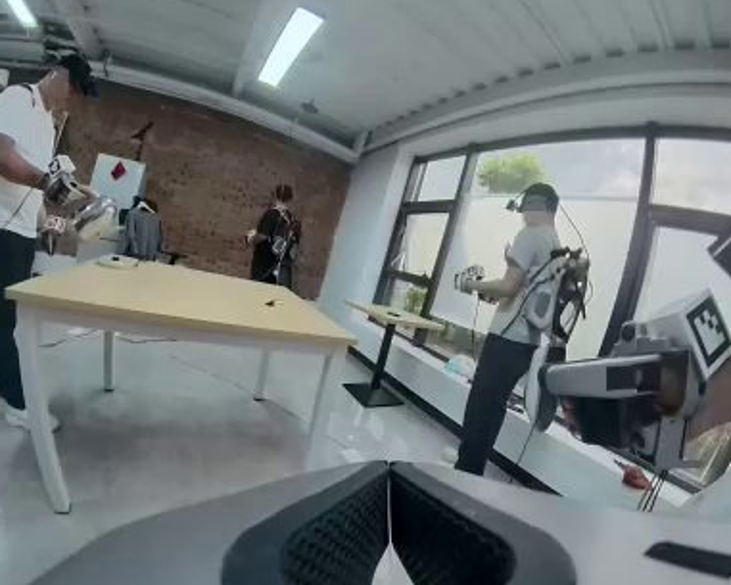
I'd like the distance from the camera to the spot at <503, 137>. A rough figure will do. approx. 228 centimeters
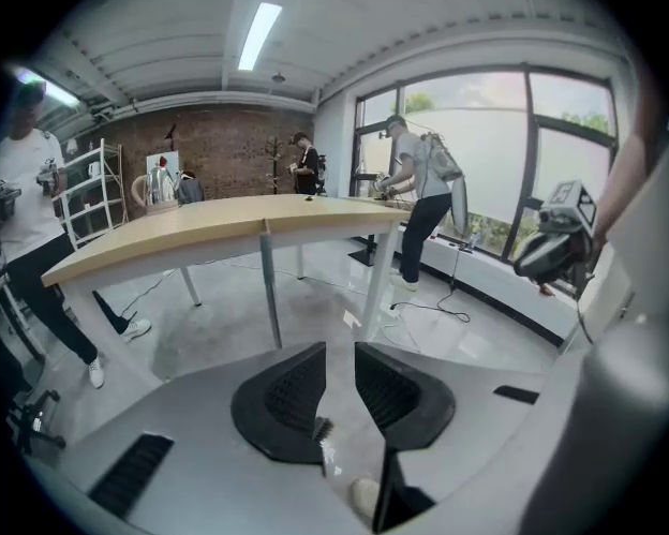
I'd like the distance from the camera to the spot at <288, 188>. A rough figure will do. approx. 286 centimeters
